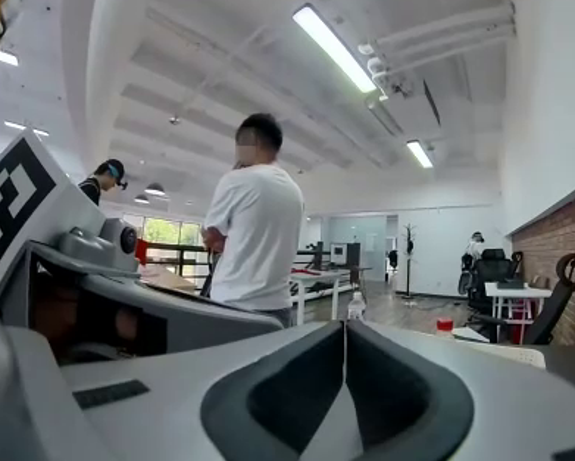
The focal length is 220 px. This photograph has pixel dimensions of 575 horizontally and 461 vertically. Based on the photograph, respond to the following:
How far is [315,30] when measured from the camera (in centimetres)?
146.6

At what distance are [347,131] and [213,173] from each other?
360.6cm

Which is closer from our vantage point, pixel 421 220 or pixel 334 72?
pixel 334 72

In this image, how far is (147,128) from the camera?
463.3 centimetres

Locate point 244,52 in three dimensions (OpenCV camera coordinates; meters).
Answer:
(-0.678, -2.269, 2.442)

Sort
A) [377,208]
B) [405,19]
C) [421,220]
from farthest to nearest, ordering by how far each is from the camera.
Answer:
[377,208] > [421,220] > [405,19]

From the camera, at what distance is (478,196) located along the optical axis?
11.770 ft

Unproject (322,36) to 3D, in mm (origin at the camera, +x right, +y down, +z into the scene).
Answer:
(212, -1684, 1514)

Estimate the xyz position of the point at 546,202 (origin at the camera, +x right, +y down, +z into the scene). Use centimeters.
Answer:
(184.8, -16.9, 91.0)

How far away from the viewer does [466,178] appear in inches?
149.49

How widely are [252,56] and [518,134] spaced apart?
343.0 centimetres

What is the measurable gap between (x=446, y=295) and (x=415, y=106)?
13.151 ft

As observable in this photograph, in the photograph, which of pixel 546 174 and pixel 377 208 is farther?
pixel 377 208

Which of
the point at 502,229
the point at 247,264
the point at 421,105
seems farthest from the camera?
the point at 502,229

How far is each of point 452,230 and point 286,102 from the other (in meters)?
4.303

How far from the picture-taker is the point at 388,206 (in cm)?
509.0

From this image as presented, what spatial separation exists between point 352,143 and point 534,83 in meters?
3.733

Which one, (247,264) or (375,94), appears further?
(375,94)

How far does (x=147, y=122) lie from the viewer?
171.03 inches

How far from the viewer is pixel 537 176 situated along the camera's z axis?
104.5 centimetres

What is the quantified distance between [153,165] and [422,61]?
6.748 metres

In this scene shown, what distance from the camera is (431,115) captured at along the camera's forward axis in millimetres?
2139

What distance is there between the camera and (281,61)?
100.06 inches
